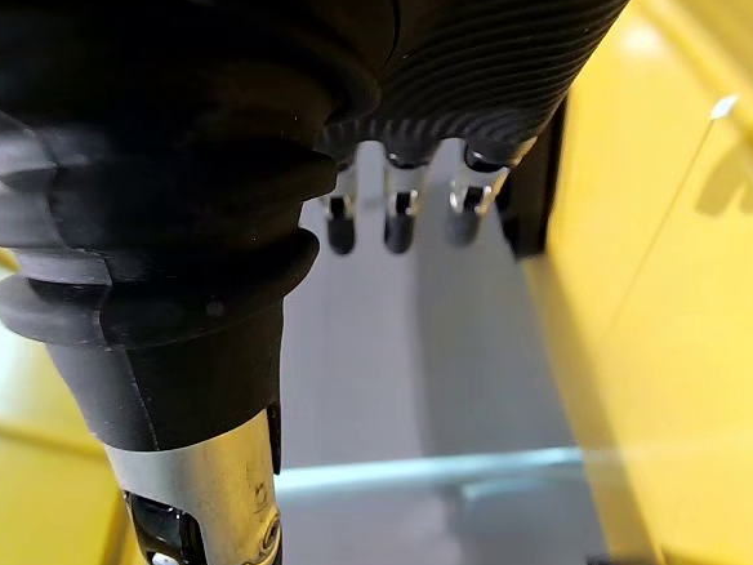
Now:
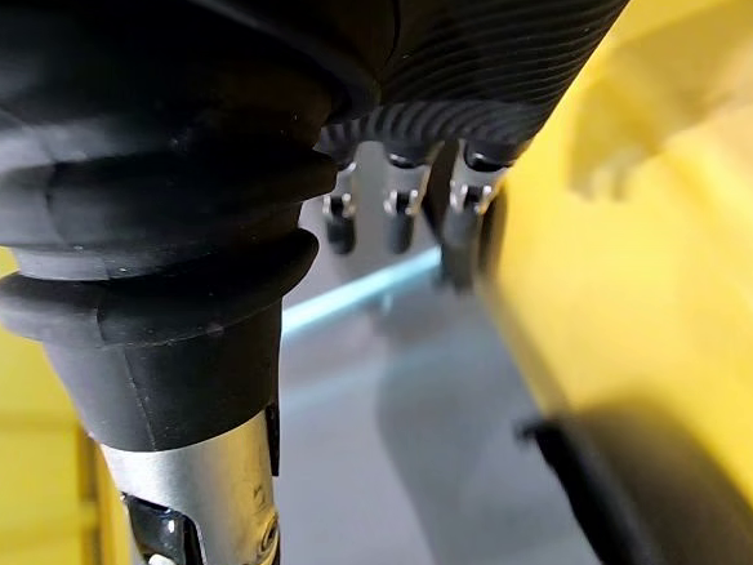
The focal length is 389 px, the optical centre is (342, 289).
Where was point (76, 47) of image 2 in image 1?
on the gripper
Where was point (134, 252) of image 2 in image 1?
on the gripper
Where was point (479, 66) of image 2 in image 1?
on the gripper
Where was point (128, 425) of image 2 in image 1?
on the gripper
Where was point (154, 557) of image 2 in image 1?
on the gripper
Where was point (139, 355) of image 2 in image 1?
on the gripper
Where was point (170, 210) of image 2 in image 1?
on the gripper
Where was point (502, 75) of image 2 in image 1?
on the gripper
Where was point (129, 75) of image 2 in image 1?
on the gripper
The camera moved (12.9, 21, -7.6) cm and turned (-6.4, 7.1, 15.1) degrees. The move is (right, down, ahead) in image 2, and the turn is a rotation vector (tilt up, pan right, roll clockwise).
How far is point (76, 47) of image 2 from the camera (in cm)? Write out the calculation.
In image 1: it moves with the camera, so can't triangulate
Estimated depth ≈ 4.1 cm
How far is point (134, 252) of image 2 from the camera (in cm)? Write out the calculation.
In image 1: it moves with the camera, so can't triangulate
Estimated depth ≈ 5.6 cm
